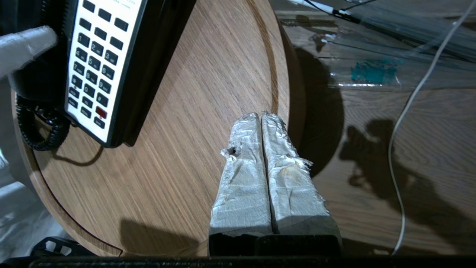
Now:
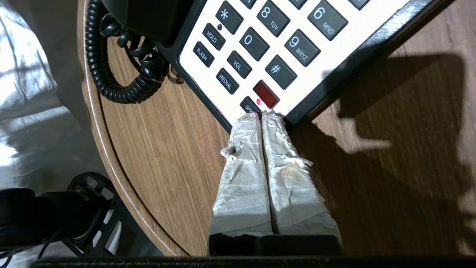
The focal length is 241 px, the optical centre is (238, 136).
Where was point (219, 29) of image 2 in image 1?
[75, 88]
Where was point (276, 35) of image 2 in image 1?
[95, 84]
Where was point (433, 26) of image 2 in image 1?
[169, 62]
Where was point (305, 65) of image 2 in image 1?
[108, 93]
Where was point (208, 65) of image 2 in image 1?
[76, 107]
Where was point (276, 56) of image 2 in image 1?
[98, 92]
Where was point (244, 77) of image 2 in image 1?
[91, 107]
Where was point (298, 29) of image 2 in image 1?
[101, 79]
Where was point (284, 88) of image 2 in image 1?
[105, 106]
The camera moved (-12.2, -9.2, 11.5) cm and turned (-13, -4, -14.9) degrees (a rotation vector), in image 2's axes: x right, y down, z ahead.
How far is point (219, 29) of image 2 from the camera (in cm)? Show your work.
Match in image 1: (75, 88)
Lens distortion: small
Corrected for the turn = (75, 88) rotated by (13, 4, 14.9) degrees = (110, -10)
Shift in x = 110 − 219 = -109 px
Pixels from centre = 110 − 238 = -128 px
Depth = (focal length × move right − pixels from centre × move ahead) / shift = (241 × (-12.2) − (-128) × 11.5) / (-109) = (-2940.2 − (-1472)) / (-109) = -1468.2 / (-109) = 13.5 cm
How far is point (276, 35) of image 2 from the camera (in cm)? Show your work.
Match in image 1: (95, 84)
Lens distortion: small
Corrected for the turn = (95, 84) rotated by (13, 4, 14.9) degrees = (131, -10)
Shift in x = 131 − 276 = -145 px
Pixels from centre = 131 − 238 = -107 px
Depth = (focal length × move right − pixels from centre × move ahead) / shift = (241 × (-12.2) − (-107) × 11.5) / (-145) = (-2940.2 − (-1230.5)) / (-145) = -1709.7 / (-145) = 11.8 cm
